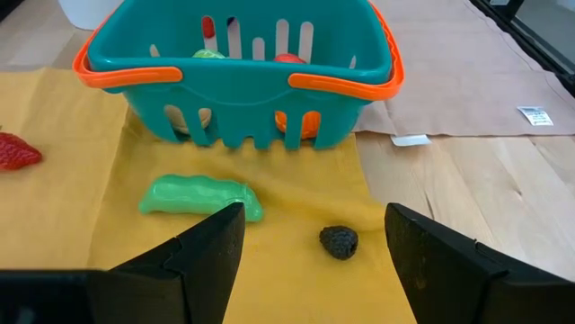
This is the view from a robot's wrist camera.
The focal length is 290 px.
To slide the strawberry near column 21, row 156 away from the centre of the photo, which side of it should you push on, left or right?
right
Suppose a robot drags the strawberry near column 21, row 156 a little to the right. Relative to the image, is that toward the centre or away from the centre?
toward the centre
